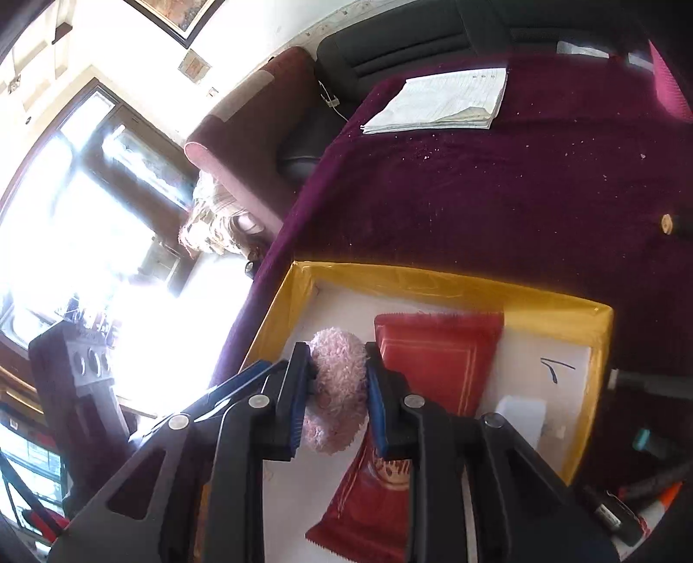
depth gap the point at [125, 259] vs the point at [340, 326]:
201 centimetres
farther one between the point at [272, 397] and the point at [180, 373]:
The point at [180, 373]
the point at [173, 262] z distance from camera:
259 centimetres
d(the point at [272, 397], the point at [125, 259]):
309 centimetres
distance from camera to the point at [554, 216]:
14 centimetres
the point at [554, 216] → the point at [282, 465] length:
28 centimetres
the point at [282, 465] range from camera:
17 centimetres
